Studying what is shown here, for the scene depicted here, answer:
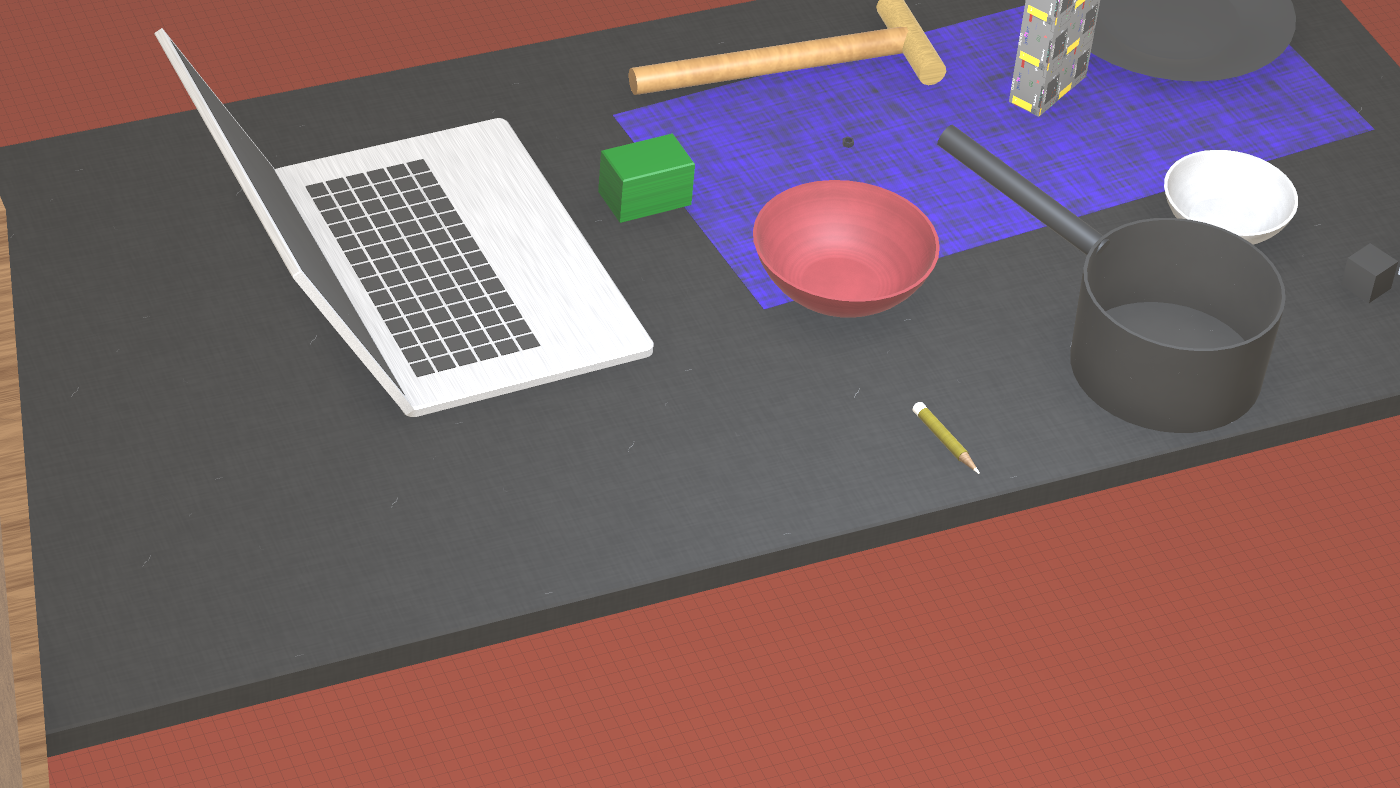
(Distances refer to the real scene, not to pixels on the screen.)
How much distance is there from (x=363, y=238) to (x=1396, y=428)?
140.0cm

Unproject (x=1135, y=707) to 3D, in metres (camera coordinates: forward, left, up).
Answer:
(3.624, -0.443, -0.319)

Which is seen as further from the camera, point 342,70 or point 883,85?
point 342,70

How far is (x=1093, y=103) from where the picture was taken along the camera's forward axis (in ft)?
10.86

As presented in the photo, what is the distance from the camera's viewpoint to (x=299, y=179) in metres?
3.13

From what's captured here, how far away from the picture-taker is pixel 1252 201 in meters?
3.21

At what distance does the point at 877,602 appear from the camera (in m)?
3.71

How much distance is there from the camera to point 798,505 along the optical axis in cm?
288.9

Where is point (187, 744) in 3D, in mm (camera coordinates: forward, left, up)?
(3495, 503, -344)

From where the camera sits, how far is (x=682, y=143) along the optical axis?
322.1cm

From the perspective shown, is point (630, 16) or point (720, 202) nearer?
point (720, 202)

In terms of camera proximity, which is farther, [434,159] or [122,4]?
[122,4]

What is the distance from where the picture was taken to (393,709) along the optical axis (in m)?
3.55

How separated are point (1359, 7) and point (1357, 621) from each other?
110.3 centimetres

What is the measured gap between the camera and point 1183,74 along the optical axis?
10.918 ft

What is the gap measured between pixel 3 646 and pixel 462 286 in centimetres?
60.1

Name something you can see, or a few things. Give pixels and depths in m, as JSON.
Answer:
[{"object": "pot", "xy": [1157, 309], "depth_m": 3.095}, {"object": "cube", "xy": [1369, 273], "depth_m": 3.111}]

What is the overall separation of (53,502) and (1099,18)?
3.776 ft
